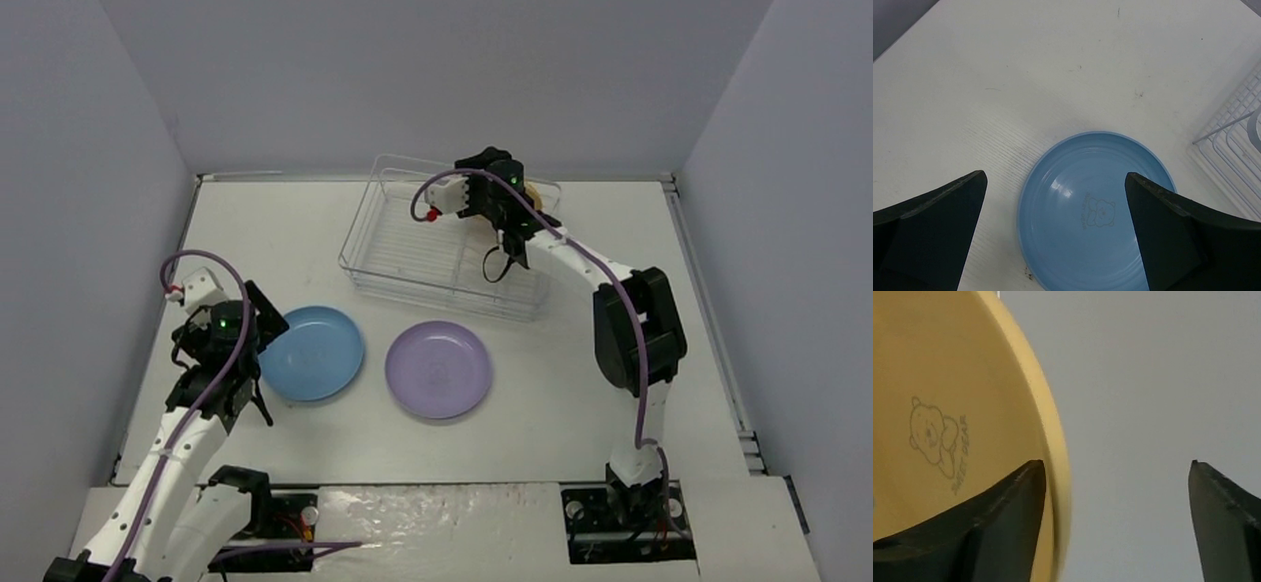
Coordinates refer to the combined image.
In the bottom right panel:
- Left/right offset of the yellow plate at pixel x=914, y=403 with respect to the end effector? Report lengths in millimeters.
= left 91
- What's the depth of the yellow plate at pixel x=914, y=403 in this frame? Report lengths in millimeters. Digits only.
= 182
